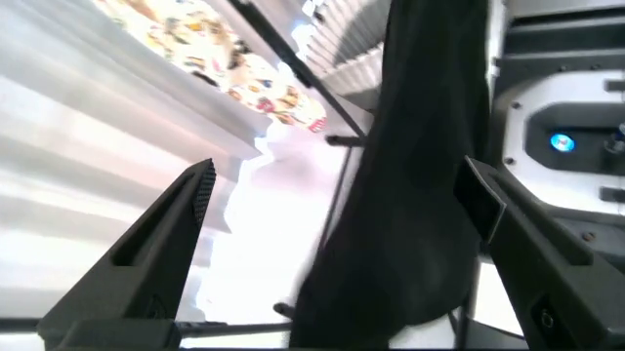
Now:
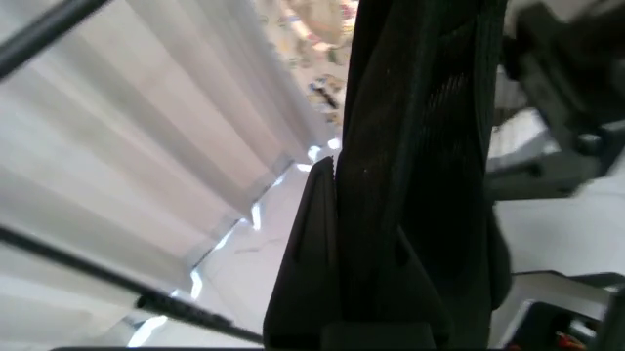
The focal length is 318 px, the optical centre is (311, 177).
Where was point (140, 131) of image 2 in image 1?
[70, 190]
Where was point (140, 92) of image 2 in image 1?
[51, 153]
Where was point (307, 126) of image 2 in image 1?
[238, 121]
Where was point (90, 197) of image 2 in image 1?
[50, 273]
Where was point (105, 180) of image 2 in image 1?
[58, 251]
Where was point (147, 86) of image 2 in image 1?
[56, 144]
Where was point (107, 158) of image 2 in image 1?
[49, 229]
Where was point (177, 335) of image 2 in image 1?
out of view
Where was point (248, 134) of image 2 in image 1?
[184, 151]
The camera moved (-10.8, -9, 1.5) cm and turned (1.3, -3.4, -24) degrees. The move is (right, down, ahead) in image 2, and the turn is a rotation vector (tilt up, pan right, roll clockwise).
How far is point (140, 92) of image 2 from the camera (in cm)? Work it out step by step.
In image 1: (51, 153)
Lens distortion: too large to triangulate
Depth ≈ 100.7 cm
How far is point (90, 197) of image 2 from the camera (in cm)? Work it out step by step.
In image 1: (50, 273)
Lens distortion: too large to triangulate
Depth ≈ 104.8 cm
